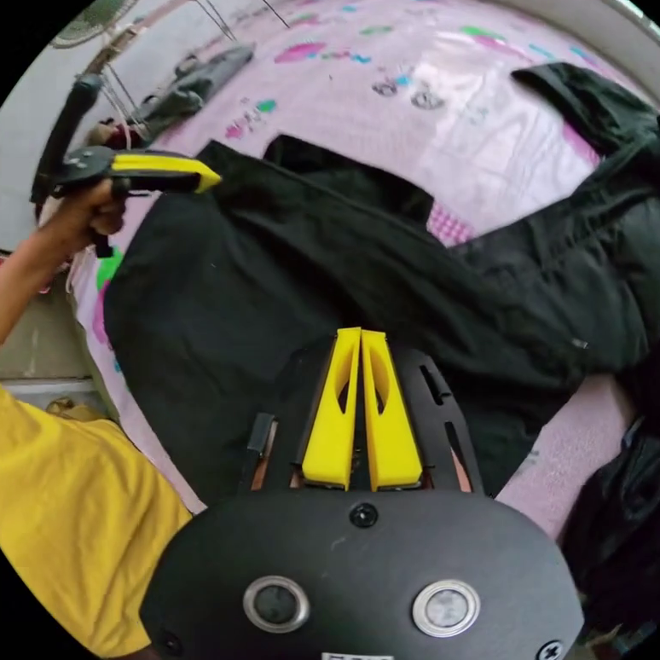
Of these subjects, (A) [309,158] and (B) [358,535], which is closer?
(B) [358,535]

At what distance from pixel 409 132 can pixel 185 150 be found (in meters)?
0.581

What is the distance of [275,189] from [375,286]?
19.4 centimetres

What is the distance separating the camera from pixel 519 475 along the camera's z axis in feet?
0.714

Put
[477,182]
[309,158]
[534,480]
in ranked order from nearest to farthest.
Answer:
1. [534,480]
2. [477,182]
3. [309,158]

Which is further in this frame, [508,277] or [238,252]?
[238,252]

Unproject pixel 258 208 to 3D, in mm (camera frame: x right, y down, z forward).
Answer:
(-104, -169, 305)

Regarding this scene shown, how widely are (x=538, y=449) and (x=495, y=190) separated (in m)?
0.381

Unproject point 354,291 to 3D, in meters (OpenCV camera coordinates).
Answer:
(0.026, -0.043, 0.259)

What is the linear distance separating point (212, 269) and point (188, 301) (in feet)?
0.211

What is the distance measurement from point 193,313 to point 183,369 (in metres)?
0.087

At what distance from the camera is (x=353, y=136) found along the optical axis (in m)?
0.340

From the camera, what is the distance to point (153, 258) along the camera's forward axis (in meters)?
0.366

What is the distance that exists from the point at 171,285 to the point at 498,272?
0.486 metres

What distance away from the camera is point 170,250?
359 mm

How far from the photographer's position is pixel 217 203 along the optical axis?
33.1 cm

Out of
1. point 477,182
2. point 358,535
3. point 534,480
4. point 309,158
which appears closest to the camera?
point 358,535

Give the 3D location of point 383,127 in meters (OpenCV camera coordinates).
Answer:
(0.084, -0.362, 0.327)

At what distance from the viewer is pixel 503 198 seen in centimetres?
26.1

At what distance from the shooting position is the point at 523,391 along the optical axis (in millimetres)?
192

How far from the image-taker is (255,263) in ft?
1.033

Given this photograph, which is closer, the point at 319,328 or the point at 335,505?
the point at 335,505

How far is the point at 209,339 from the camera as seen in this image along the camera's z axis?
33.1 centimetres
